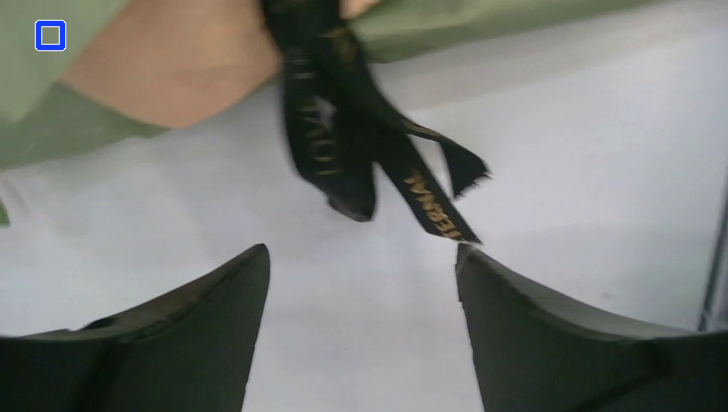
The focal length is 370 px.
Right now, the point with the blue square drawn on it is 128 millimeters from the gripper tips.
